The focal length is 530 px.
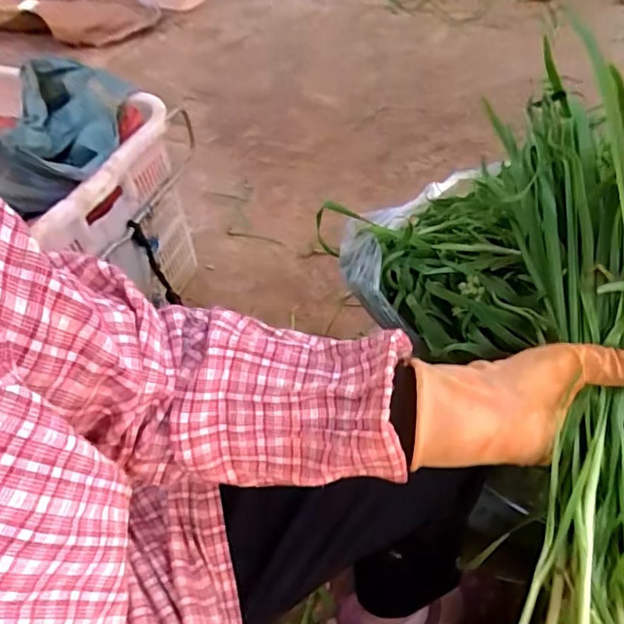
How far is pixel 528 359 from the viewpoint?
1.034 ft

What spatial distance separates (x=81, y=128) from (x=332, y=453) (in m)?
0.80

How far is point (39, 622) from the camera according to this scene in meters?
0.24

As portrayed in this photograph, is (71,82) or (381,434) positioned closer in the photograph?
(381,434)

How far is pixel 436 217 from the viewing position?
0.57 metres

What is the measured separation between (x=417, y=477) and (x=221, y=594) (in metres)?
0.16

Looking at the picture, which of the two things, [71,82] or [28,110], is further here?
[71,82]

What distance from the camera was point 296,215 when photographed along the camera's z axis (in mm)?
1351

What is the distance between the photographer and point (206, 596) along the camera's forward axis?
0.36m

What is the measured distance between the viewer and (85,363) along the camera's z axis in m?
0.28

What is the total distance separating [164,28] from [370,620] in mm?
1883

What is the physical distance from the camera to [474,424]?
0.31 meters

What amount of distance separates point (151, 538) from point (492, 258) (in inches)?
13.73

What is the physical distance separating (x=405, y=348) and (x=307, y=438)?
8.9 centimetres

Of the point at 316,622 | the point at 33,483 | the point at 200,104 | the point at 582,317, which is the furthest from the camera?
the point at 200,104

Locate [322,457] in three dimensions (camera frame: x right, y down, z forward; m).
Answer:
(0.008, 0.093, 0.325)

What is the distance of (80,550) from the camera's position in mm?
250

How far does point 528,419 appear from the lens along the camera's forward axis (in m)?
0.30

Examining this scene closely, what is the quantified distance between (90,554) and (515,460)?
9.41 inches

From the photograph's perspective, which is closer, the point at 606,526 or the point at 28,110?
the point at 606,526

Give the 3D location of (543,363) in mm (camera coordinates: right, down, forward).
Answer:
(144, 33, 307)

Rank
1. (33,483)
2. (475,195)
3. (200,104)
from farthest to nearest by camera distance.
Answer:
1. (200,104)
2. (475,195)
3. (33,483)

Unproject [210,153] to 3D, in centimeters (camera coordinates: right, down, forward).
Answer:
(-24.8, -40.3, 150.1)
